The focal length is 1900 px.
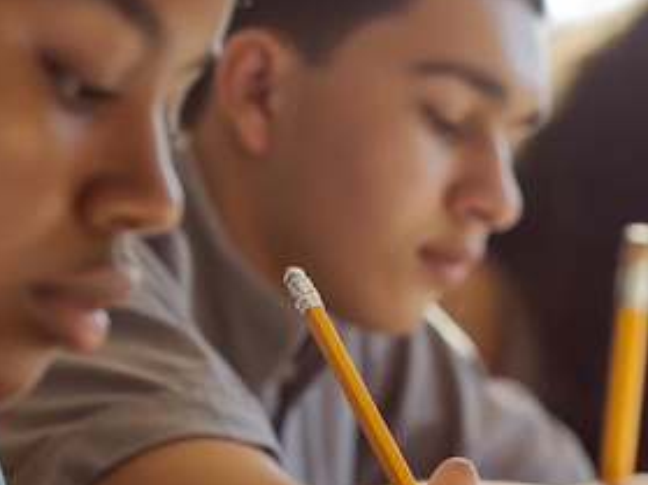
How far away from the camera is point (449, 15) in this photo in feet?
2.28

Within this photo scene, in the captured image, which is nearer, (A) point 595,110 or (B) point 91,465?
(B) point 91,465

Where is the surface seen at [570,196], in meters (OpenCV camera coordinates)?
(0.13, -0.03, 1.03)

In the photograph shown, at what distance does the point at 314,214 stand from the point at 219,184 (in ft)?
0.14

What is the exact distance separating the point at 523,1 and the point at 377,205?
0.11 meters

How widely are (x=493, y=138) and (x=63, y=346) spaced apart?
34 cm

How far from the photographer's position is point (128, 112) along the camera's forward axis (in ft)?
1.25

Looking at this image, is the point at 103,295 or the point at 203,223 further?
the point at 203,223

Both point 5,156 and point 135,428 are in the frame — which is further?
point 135,428

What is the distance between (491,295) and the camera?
0.97 m

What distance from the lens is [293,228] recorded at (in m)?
0.68

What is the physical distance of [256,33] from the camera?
65cm

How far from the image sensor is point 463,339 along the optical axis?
0.90 metres

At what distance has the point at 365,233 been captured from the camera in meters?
0.67

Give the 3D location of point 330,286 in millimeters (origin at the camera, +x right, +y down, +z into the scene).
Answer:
(2, 15, 660)

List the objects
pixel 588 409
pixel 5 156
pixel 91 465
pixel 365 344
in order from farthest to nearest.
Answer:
pixel 588 409 > pixel 365 344 > pixel 91 465 > pixel 5 156

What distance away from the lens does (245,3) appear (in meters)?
0.56

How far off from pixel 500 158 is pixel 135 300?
159 millimetres

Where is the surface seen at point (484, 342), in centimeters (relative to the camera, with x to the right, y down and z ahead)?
(8, 5, 99)

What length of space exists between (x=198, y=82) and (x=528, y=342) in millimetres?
466

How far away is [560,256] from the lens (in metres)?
1.04

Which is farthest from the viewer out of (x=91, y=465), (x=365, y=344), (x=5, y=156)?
(x=365, y=344)

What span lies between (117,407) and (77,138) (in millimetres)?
266
